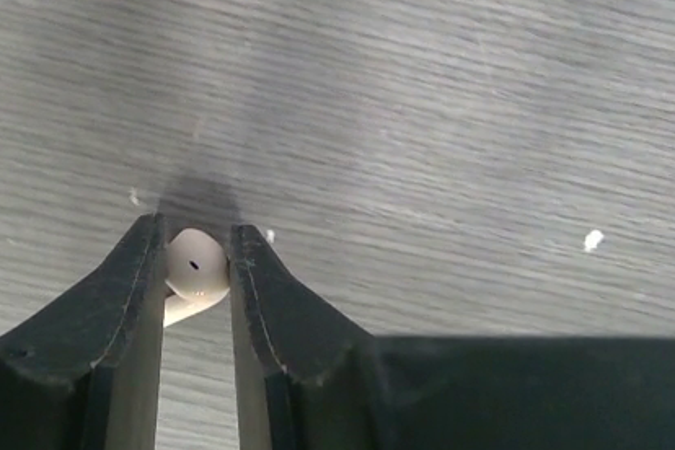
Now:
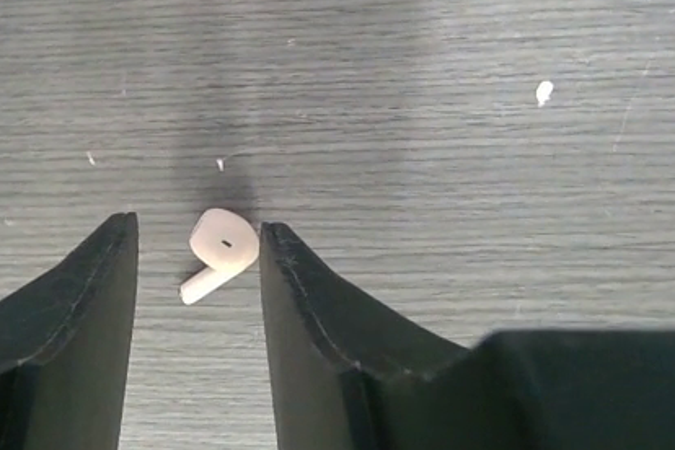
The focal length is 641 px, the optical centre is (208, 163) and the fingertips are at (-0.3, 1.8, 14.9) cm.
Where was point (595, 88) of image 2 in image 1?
[635, 248]
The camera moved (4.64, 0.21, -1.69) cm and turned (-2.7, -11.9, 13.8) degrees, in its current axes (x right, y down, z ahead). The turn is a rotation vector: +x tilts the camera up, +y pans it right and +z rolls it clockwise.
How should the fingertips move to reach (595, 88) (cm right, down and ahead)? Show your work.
Match in image 1: (635, 248)
Lens distortion: small
Without the rotation = (635, 248) rotated by (2.7, 11.9, -13.8) degrees = (866, 89)
Disparity in x = 866 − 595 = 271 px
Pixels from centre = 866 − 208 = 658 px
Depth = (focal length × move right − pixels from centre × move ahead) / disparity = (641 × 4.64 − 658 × (-1.69)) / 271 = (2974.24 − (-1112.02)) / 271 = 4086.26 / 271 = 15.1 cm
Right of the camera ≈ 9.3 cm
Down from the camera ≈ -1.8 cm
Offset = (right, down, depth) − fingertips = (9.3, -1.8, 15.1) − (-0.3, 1.8, 14.9) = (9.6, -3.6, 0.2) cm
Between the fingers? no
